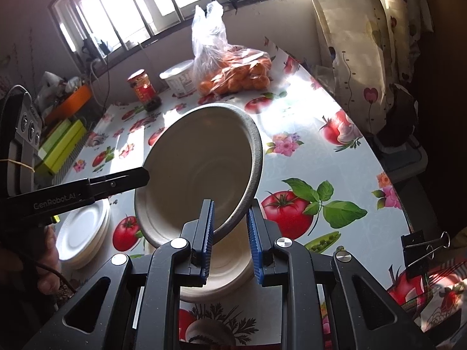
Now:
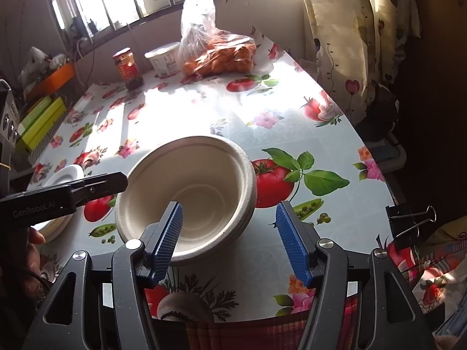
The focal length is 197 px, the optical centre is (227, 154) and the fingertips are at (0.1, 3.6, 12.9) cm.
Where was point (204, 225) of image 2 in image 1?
[225, 261]
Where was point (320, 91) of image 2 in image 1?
[339, 110]
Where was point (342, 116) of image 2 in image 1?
[361, 138]
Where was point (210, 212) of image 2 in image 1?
[229, 251]
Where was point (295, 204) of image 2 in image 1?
[312, 238]
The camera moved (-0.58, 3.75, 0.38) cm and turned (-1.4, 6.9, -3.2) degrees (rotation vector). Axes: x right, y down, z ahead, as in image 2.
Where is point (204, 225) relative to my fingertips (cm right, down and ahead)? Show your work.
In image 1: (225, 261)
Lens distortion: too large to triangulate
Depth ≈ 18.3 cm
Right of the camera ≈ -2.3 cm
Down from the camera ≈ 6.9 cm
From the fingertips = (right, down, depth) − fingertips = (-2.3, 6.9, 18.3) − (0.1, 3.6, 12.9) = (-2.4, 3.3, 5.4) cm
Would the fingertips close on that exact spot? no
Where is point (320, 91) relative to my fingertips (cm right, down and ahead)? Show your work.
In image 1: (339, 110)
Lens distortion: too large to triangulate
Depth ≈ 29.3 cm
Right of the camera ≈ 15.7 cm
Down from the camera ≈ -10.7 cm
From the fingertips = (right, down, depth) − fingertips = (15.7, -10.7, 29.3) − (0.1, 3.6, 12.9) = (15.6, -14.3, 16.4) cm
Would the fingertips close on that exact spot? no
